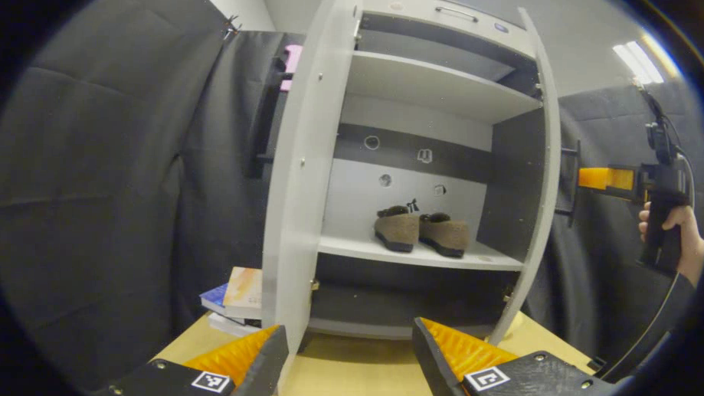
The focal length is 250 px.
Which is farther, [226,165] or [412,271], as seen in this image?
[226,165]

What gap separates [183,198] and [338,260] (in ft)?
2.53

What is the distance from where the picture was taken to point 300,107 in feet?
0.65

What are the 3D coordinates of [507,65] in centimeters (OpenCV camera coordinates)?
(48.1, -46.1, 53.0)

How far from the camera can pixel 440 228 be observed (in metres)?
0.54

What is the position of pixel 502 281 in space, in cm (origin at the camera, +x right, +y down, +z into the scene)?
(42.2, 26.2, 55.5)

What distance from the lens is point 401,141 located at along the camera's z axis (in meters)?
0.73

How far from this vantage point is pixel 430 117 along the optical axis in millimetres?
719

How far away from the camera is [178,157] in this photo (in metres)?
0.86

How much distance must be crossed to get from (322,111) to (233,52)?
1.11 m

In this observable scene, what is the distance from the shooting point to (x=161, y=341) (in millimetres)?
649

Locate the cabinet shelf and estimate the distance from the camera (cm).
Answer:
[417, 256], 50.3 cm

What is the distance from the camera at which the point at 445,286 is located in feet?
2.12

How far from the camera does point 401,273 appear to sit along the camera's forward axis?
2.099ft

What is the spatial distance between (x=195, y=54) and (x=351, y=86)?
84.2cm

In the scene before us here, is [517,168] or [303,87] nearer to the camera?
[303,87]

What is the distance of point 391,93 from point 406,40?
0.644 ft
